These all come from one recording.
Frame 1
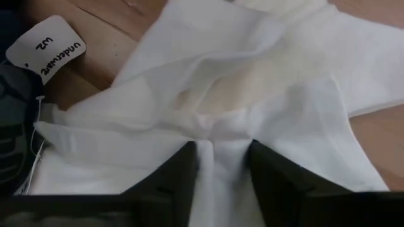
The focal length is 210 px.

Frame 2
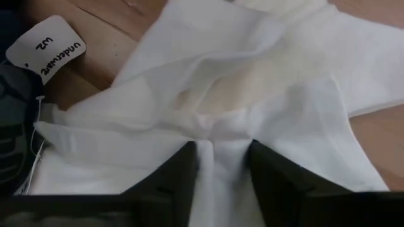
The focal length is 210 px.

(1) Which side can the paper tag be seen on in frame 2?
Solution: left
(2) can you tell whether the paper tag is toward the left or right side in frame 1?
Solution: left
